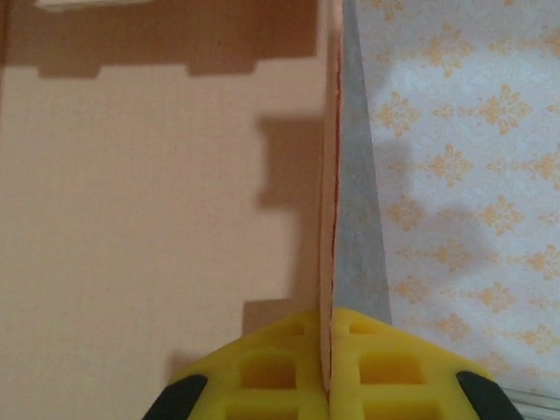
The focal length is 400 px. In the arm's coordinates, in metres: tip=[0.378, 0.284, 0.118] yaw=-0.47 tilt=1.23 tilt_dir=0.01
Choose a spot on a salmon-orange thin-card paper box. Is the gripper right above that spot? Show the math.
Salmon-orange thin-card paper box: at (170, 89)
Spot straight below the gripper: (47, 283)
Gap right in the picture ~ 0.017 m
Gap up in the picture ~ 0.065 m
Picture right, in the arm's axes = (cos(yaw), sin(yaw)) = (cos(-0.47), sin(-0.47)) = (0.892, -0.453)
Picture up, in the arm's axes = (-sin(yaw), cos(yaw)) = (0.453, 0.892)
Move = gap right * picture right + gap up * picture up = 0.017 * (0.892, -0.453) + 0.065 * (0.453, 0.892) = (0.045, 0.050) m
Target = tip + move = (0.378, 0.284) + (0.045, 0.050) = (0.423, 0.334) m
Distance to move = sqrt(0.045**2 + 0.050**2) = 0.067 m
Lined up (within 0.02 m)? 0.067 >= 0.02, so no
